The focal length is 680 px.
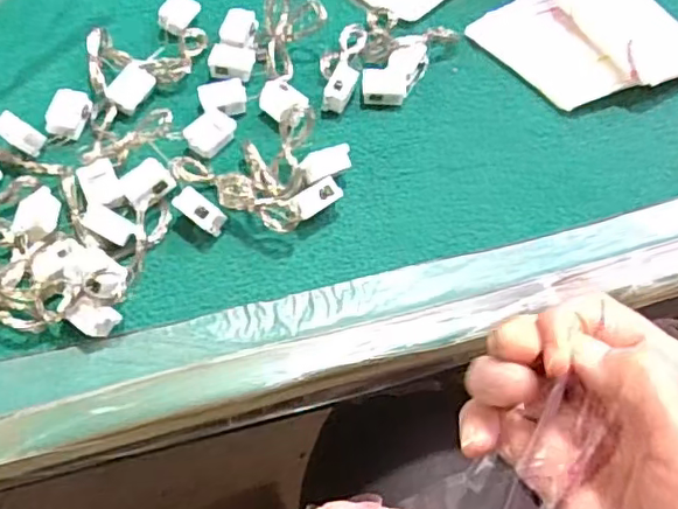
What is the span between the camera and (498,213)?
0.393 meters

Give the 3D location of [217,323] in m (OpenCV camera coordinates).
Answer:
(-0.063, 0.036, 0.354)

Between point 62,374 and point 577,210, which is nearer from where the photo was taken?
point 62,374

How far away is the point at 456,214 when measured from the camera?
0.393 metres

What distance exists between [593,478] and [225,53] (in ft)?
1.091

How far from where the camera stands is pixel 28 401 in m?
0.331

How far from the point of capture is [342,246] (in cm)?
37.9

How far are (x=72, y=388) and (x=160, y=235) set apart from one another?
0.304ft

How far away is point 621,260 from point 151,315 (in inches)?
10.15

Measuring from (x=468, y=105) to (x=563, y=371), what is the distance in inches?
9.70

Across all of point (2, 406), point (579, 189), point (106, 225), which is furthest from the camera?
point (579, 189)

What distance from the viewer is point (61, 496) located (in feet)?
2.762

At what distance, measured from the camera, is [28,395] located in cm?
33.2

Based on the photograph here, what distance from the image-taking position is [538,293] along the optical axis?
36.8cm

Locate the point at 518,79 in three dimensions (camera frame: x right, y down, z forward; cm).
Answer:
(11.9, -11.5, 45.1)

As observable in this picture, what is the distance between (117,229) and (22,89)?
14.5cm

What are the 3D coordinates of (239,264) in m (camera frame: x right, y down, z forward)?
(-0.054, 0.005, 0.373)

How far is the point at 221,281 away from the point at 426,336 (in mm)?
113

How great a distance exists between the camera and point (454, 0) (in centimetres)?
48.8

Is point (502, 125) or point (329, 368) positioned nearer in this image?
point (329, 368)

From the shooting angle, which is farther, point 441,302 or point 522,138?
point 522,138

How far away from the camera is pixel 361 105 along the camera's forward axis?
434 millimetres

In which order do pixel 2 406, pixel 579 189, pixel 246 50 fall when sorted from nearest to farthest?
pixel 2 406 → pixel 579 189 → pixel 246 50
